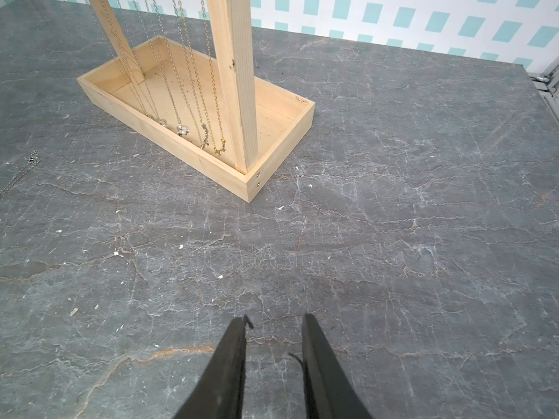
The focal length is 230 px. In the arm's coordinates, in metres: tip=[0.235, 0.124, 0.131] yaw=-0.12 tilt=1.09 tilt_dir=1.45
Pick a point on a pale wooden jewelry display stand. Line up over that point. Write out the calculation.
Pale wooden jewelry display stand: at (266, 115)
Spot straight below the gripper: (273, 361)
Gap right in the picture ≈ -0.014 m
Gap up in the picture ≈ 0.291 m
Picture right, in the arm's axes = (cos(yaw), sin(yaw)) = (cos(-0.12), sin(-0.12)) = (0.993, -0.120)
Picture up, in the arm's axes = (-sin(yaw), cos(yaw)) = (0.120, 0.993)
Move = gap right × picture right + gap up × picture up = -0.014 × (0.993, -0.120) + 0.291 × (0.120, 0.993) = (0.021, 0.291) m
Target = tip + move = (0.235, 0.124) + (0.021, 0.291) = (0.256, 0.415) m
Length of the move = √(0.021² + 0.291²) = 0.292 m
Already lined up (within 0.02 m)? 0.292 ≥ 0.02, so no
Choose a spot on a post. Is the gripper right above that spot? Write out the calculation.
Post: at (240, 48)
Spot straight below the gripper: (273, 361)
Gap right in the picture ≈ -0.026 m
Gap up in the picture ≈ 0.166 m
Picture right, in the arm's axes = (cos(yaw), sin(yaw)) = (cos(-0.12), sin(-0.12)) = (0.993, -0.120)
Picture up, in the arm's axes = (-sin(yaw), cos(yaw)) = (0.120, 0.993)
Move = gap right × picture right + gap up × picture up = -0.026 × (0.993, -0.120) + 0.166 × (0.120, 0.993) = (-0.006, 0.168) m
Target = tip + move = (0.235, 0.124) + (-0.006, 0.168) = (0.229, 0.292) m
Length of the move = √((-0.006)² + 0.168²) = 0.168 m
Lined up (within 0.02 m)? 0.168 ≥ 0.02, so no
